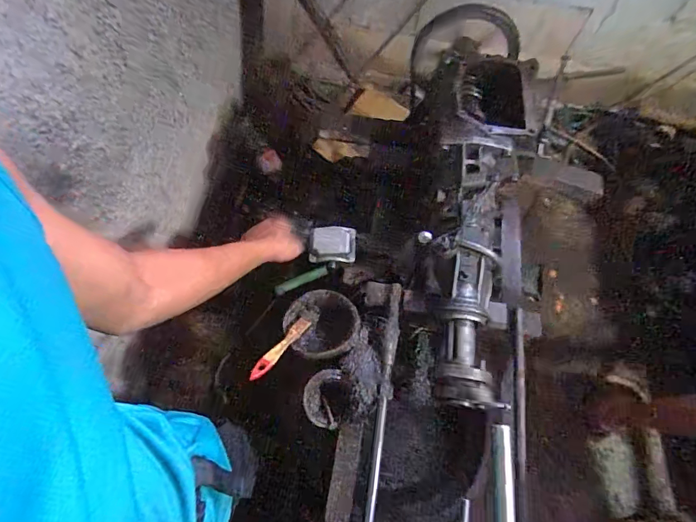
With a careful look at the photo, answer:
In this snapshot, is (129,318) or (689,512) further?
(689,512)

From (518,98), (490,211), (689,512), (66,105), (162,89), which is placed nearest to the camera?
(490,211)

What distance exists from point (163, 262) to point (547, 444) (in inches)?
55.18

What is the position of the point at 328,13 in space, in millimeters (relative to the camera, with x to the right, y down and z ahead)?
(-80, -965, 1536)

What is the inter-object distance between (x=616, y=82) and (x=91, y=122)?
1.753 meters

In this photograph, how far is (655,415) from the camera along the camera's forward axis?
126.7cm

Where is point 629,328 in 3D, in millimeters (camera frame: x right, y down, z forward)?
(920, 220, 1375)

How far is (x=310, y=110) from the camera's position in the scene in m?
1.559

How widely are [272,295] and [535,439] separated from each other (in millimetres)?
1128

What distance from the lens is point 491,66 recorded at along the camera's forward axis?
2.637 ft

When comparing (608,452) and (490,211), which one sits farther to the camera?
(608,452)

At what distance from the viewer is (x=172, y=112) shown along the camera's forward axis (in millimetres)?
1112

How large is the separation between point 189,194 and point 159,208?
0.706 ft

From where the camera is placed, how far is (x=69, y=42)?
0.735 m

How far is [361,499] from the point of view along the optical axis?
24.20 inches

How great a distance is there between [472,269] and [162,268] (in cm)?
44.5

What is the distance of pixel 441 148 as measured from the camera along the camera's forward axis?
2.370 ft

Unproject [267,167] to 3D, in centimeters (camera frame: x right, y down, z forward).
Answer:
(-30.3, -34.9, 148.2)

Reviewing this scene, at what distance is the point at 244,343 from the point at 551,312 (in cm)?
112.7

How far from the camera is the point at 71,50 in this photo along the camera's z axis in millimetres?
739

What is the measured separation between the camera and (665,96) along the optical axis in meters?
1.550

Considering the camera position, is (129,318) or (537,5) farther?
(537,5)

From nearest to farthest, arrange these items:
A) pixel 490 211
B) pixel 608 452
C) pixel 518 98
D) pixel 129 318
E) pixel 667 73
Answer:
pixel 129 318, pixel 490 211, pixel 518 98, pixel 608 452, pixel 667 73
